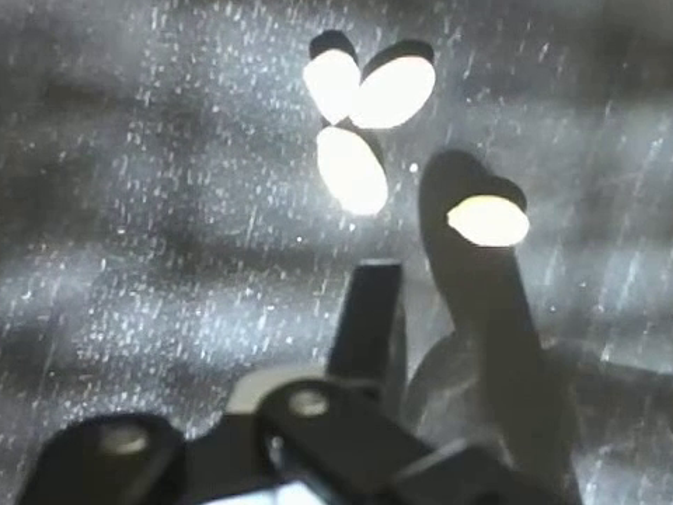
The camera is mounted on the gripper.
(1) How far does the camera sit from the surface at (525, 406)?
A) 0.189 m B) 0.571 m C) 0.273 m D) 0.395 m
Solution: C) 0.273 m
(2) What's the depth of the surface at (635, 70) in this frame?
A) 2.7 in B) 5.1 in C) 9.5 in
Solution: C) 9.5 in
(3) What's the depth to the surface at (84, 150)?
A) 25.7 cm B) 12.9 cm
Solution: A) 25.7 cm
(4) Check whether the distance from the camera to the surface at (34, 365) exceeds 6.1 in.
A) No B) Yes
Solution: B) Yes
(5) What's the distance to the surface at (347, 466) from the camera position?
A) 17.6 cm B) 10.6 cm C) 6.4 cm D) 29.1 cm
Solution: B) 10.6 cm
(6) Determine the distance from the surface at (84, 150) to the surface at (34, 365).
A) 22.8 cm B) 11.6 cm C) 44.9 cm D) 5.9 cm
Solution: D) 5.9 cm
